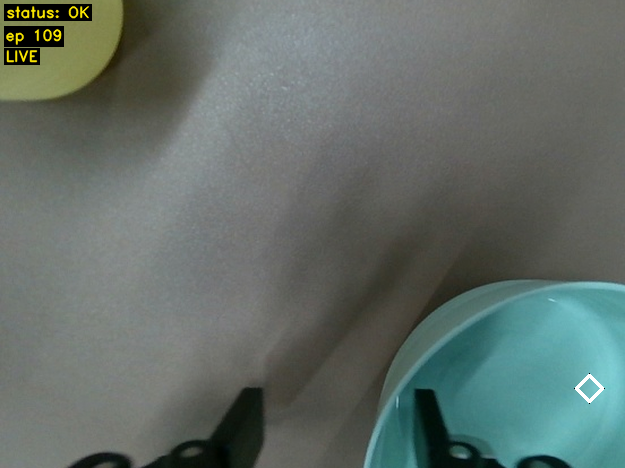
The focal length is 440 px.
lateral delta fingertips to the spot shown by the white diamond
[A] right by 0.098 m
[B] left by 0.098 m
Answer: [A] right by 0.098 m
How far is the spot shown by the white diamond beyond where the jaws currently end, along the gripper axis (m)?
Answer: 0.008 m
